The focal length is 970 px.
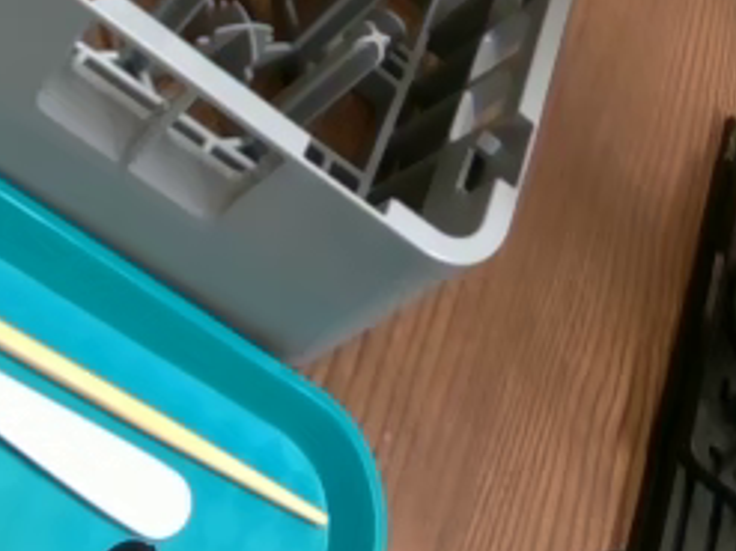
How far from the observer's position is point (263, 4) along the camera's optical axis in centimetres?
39.4

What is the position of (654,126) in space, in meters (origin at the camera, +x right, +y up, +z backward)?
(0.163, 0.085, -0.547)

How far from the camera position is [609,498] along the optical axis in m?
0.438

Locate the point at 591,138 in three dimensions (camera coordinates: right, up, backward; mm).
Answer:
(118, 73, -510)

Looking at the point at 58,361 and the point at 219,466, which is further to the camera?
the point at 219,466

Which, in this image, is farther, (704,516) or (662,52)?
(662,52)

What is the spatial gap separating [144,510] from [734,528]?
0.289 m

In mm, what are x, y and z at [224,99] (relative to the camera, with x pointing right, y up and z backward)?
(-37, 46, -251)

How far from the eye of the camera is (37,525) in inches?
11.40

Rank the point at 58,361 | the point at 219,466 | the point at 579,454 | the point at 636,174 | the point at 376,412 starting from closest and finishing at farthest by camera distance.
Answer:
the point at 58,361, the point at 219,466, the point at 376,412, the point at 579,454, the point at 636,174

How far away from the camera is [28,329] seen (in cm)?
30.6

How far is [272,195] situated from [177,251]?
52 mm

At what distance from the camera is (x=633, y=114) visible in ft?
1.767

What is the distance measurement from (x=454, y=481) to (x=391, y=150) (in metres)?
0.137

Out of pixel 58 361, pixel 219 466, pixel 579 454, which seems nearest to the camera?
pixel 58 361

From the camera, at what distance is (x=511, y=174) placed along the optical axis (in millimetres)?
314

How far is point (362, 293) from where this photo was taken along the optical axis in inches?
11.95

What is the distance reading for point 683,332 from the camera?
496 millimetres

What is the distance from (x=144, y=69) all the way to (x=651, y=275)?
318 millimetres

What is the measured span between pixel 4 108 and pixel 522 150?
16.1cm

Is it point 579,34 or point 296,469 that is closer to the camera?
point 296,469

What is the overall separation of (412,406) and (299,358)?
6.2 centimetres

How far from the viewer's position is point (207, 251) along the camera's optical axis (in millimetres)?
307
